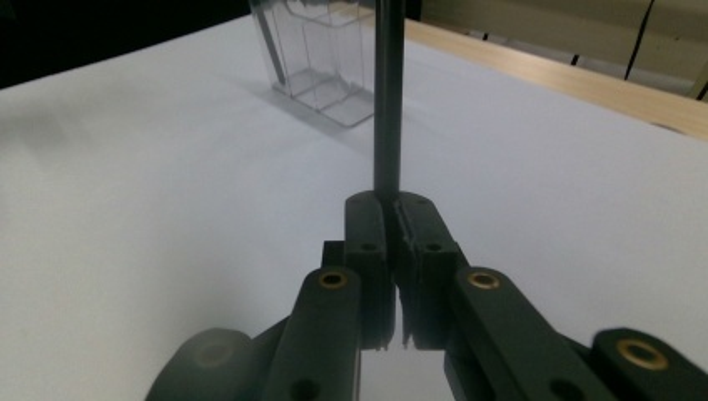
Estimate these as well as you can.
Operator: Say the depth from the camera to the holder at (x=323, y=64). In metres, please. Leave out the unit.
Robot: 0.283
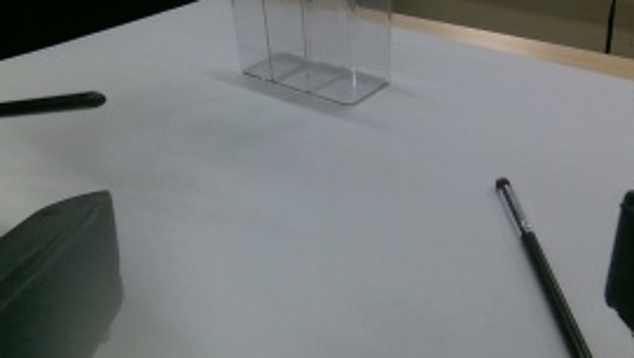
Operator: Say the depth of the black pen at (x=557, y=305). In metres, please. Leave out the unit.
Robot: 0.217
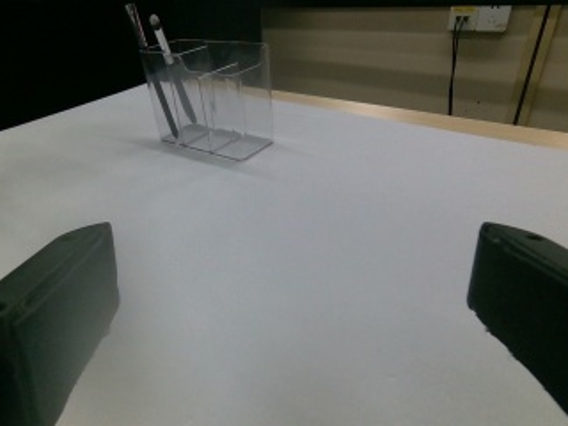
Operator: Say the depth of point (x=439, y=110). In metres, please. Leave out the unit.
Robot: 1.468
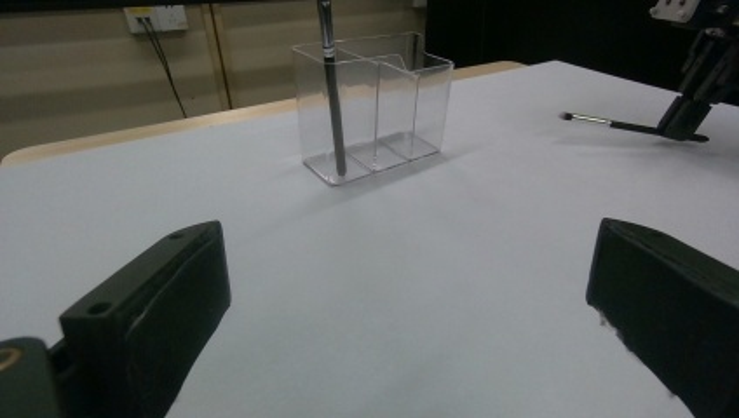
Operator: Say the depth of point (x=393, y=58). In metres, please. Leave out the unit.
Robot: 0.346
